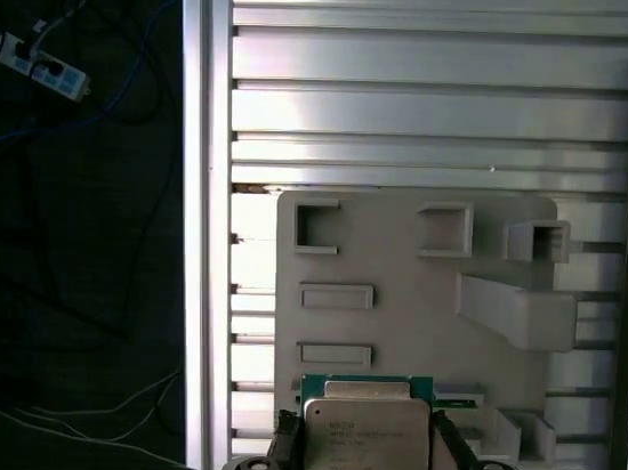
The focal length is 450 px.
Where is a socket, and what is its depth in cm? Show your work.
Pixel: (71, 83)
Edges: (35, 80), (49, 55)
Size in pixels = sqrt((49 - 35)**2 + (80 - 55)**2) = 29 px
True size ~ 7.2 cm
Depth = focal length * true size / size in pixels = 450 * 7.2 / 29 = 111.7 cm
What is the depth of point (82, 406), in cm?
123.5
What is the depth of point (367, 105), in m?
0.348
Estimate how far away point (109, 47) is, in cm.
114.0
